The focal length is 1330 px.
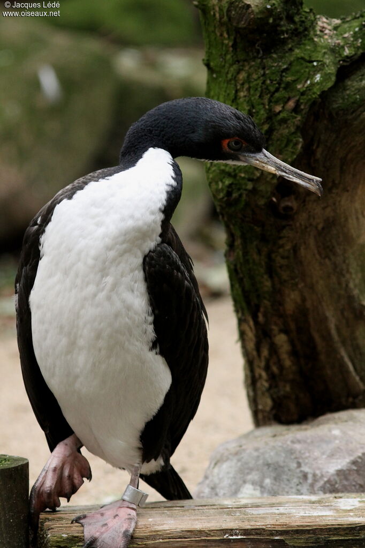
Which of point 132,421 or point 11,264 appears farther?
point 11,264

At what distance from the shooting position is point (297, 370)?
6.81 metres

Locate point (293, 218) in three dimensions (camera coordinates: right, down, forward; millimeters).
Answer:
(493, -248, 5945)

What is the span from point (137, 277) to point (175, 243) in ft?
1.53

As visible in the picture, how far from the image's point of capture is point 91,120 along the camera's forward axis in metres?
17.6

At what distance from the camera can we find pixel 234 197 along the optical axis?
582cm

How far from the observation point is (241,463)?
253 inches

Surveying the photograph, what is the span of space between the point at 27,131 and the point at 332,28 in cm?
1075

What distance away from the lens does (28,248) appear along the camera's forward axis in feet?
15.3

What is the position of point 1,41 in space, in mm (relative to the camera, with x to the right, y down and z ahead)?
(-2332, -2990, 17141)

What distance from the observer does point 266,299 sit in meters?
6.48

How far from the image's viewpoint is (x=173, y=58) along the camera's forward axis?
21.8 metres

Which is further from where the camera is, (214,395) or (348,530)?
(214,395)

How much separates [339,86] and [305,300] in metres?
1.30

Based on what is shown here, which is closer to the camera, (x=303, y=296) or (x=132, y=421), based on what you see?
(x=132, y=421)

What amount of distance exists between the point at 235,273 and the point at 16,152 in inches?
383

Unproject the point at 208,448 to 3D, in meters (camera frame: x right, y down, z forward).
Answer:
(0.19, 1.24, 9.50)

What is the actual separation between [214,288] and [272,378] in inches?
361

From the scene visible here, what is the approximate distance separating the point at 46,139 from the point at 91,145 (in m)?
1.19

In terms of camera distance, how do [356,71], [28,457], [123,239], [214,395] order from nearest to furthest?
1. [123,239]
2. [356,71]
3. [28,457]
4. [214,395]

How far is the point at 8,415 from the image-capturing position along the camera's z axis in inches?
411

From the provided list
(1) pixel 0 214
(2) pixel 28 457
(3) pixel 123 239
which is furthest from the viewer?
(1) pixel 0 214

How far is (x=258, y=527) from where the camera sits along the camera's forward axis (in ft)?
14.0
